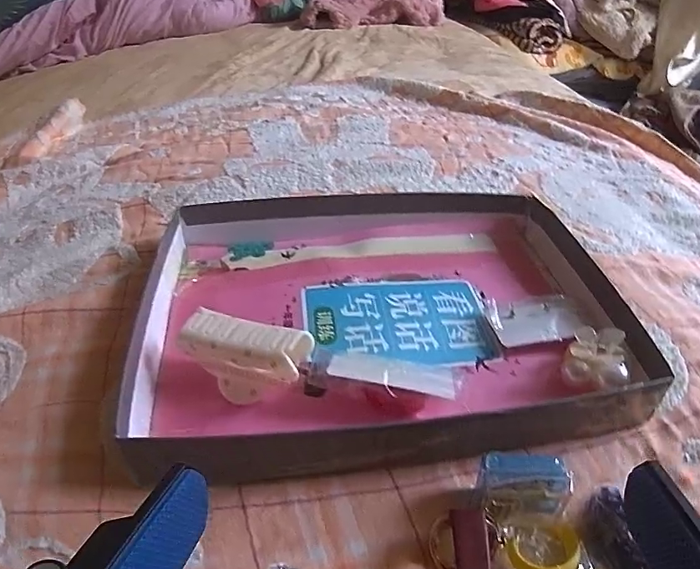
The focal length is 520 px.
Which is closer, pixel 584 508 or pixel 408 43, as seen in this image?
pixel 584 508

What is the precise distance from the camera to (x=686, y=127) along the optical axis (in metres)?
1.28

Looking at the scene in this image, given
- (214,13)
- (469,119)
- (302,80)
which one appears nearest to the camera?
(469,119)

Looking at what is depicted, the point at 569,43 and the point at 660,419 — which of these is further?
the point at 569,43

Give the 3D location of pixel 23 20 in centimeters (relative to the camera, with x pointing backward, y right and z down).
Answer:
(-106.3, -90.8, -73.1)

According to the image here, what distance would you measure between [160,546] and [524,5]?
5.825 ft

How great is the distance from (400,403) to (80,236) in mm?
332

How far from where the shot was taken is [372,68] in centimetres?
92.9

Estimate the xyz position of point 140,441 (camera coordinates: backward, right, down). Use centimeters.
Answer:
(-21.6, -9.8, 6.9)

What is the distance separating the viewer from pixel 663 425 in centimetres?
26.8

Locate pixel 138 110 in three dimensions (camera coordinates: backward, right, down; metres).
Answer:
(-0.731, -0.336, -0.275)

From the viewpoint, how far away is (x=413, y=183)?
0.52m

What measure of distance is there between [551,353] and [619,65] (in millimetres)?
1655

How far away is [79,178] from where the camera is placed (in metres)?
0.52

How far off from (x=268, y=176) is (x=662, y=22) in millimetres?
1647

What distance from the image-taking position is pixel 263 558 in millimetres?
209

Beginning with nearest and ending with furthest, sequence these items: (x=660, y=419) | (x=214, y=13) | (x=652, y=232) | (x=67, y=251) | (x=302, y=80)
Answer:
(x=660, y=419)
(x=67, y=251)
(x=652, y=232)
(x=302, y=80)
(x=214, y=13)

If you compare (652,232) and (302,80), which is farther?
(302,80)

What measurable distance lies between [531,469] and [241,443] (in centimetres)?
13.4

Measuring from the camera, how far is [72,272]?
377 mm

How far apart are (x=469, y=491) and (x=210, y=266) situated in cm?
25.4

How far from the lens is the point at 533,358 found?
1.025ft

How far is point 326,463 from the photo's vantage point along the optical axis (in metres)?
0.24
